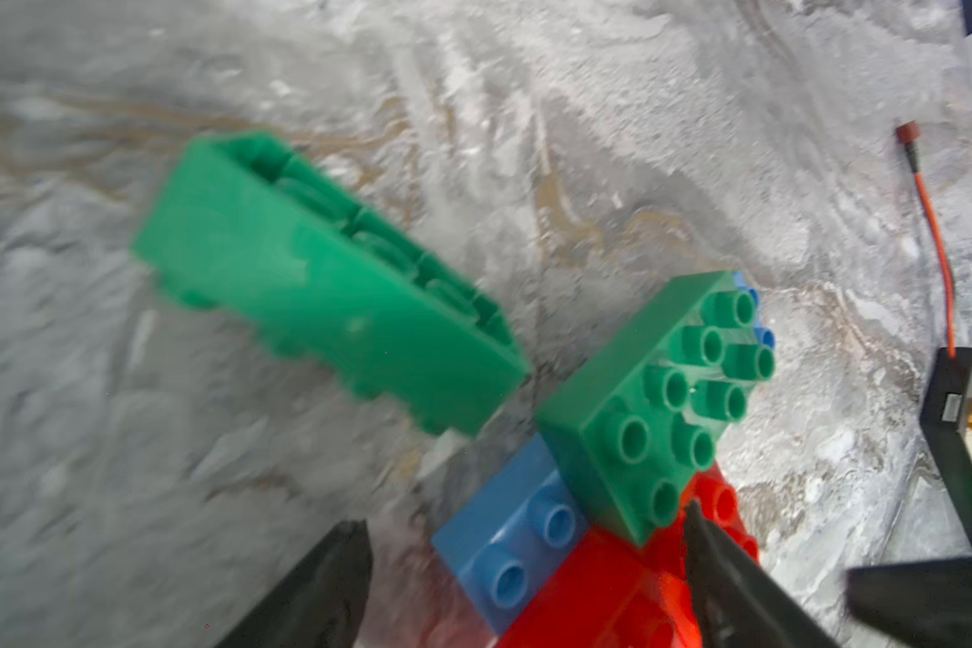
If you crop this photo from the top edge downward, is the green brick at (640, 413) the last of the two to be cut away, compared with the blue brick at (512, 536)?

No.

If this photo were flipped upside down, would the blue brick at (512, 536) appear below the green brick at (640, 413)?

No.

